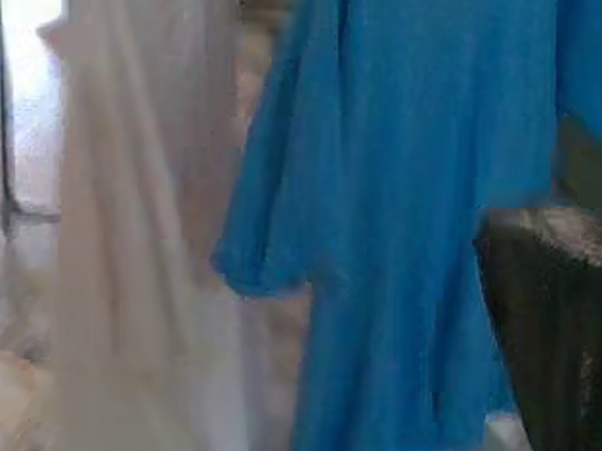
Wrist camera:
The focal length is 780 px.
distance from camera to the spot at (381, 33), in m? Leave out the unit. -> 0.493
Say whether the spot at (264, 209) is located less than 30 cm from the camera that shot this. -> no
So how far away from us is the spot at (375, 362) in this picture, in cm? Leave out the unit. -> 65.8
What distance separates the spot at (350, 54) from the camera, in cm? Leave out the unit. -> 48.7
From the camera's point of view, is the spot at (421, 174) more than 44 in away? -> no
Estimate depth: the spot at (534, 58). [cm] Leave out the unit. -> 60.7
